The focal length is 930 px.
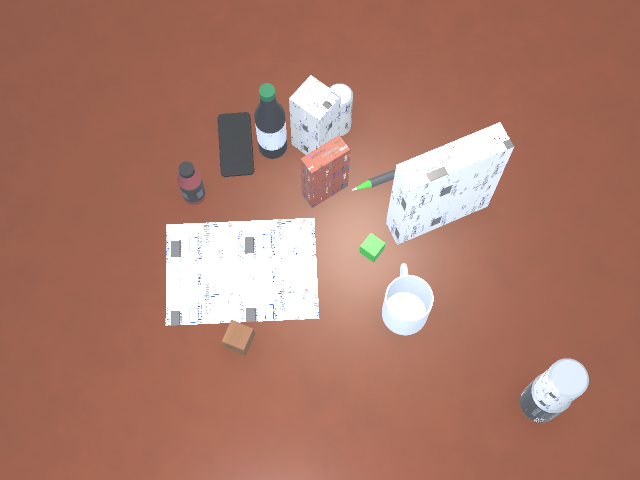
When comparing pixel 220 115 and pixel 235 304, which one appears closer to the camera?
pixel 235 304

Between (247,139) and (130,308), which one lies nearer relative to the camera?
(130,308)

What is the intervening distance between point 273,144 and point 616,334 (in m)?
0.76

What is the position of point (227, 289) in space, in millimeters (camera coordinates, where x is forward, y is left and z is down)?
(1821, 181, 97)

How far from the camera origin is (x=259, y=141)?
187.1cm

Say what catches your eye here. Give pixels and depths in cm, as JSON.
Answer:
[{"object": "box", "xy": [447, 182], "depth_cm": 164.4}, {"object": "can", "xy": [561, 384], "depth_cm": 152.3}]

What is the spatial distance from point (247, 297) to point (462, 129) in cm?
57.2

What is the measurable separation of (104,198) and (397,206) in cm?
60.5

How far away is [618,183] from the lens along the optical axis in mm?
1901

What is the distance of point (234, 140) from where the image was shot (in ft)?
6.32

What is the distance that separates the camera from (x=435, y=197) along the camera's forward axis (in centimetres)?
169.0

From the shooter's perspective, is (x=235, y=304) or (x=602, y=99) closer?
(x=235, y=304)

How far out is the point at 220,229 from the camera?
186.5 centimetres

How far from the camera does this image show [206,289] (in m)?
1.82

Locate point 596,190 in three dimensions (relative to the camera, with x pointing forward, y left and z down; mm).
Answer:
(1896, -564, -101)

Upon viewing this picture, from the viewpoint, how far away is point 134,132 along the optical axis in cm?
194.1

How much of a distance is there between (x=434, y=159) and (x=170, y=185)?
57.9cm

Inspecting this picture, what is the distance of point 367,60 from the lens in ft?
6.57
